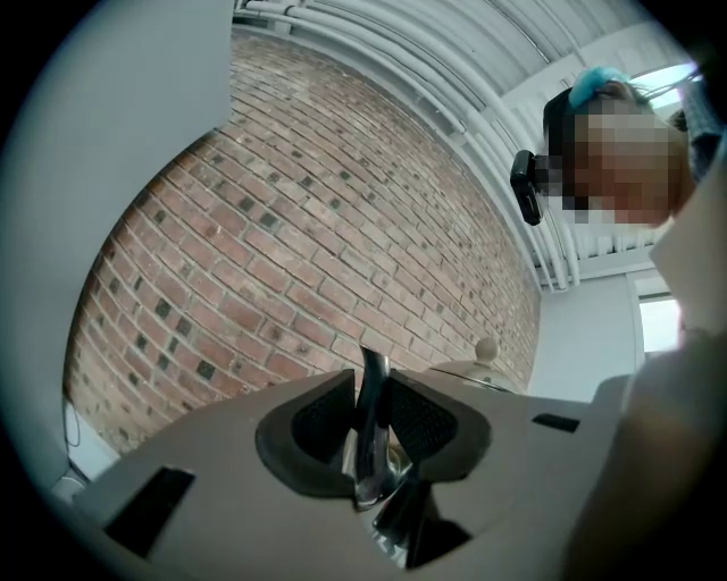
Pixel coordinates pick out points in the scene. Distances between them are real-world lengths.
> Now find how far the point at (307,259) is from the point at (227,272).
20.6cm
> Farther one, the point at (227,272) or the point at (474,321)?
The point at (474,321) lies farther out.
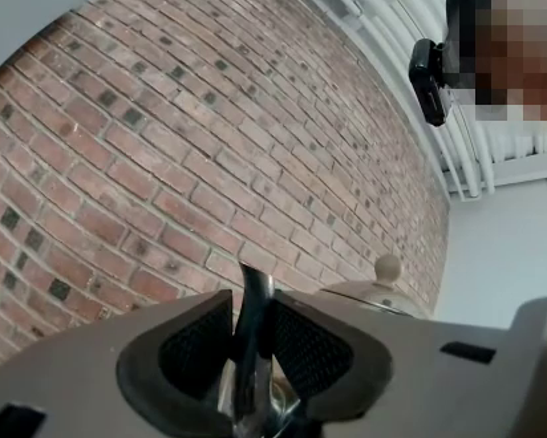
> Now find how far the point at (68,154) is from the point at (364,134).
104.6cm
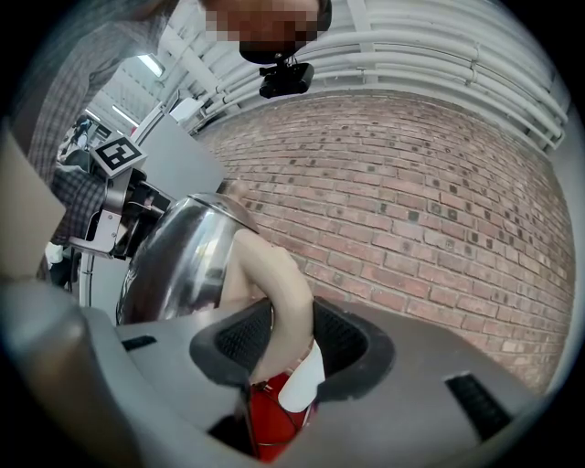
> Now find how far the point at (167,180) is from the point at (343,155).
85.0cm
